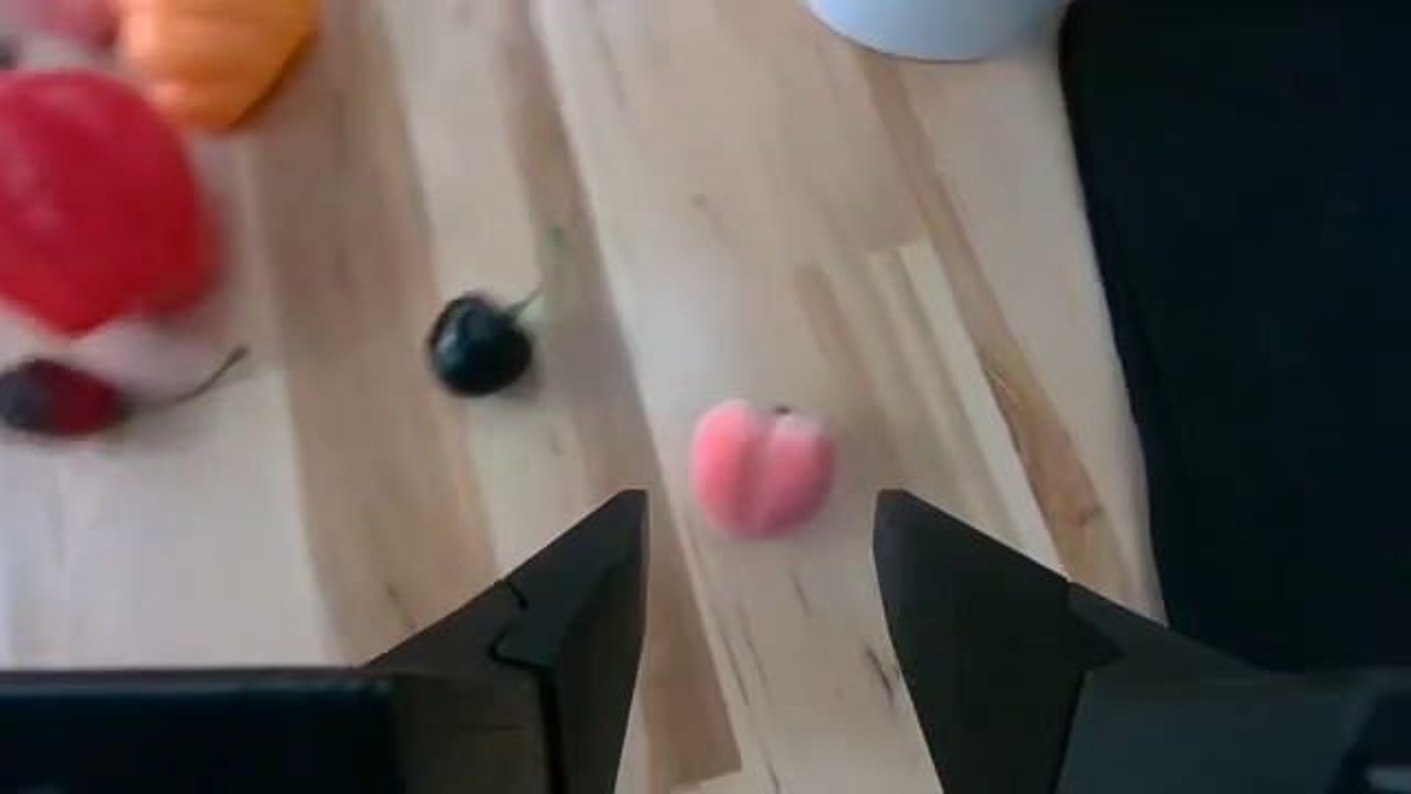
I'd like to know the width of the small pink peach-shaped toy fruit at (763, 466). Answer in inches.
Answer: 1.2 inches
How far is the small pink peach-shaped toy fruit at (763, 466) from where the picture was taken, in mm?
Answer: 154 millimeters
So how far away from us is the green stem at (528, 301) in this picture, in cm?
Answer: 18.8 centimeters
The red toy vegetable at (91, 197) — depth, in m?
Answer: 0.155 meters
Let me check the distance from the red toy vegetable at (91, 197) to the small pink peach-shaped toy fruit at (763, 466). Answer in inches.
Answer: 6.2 inches
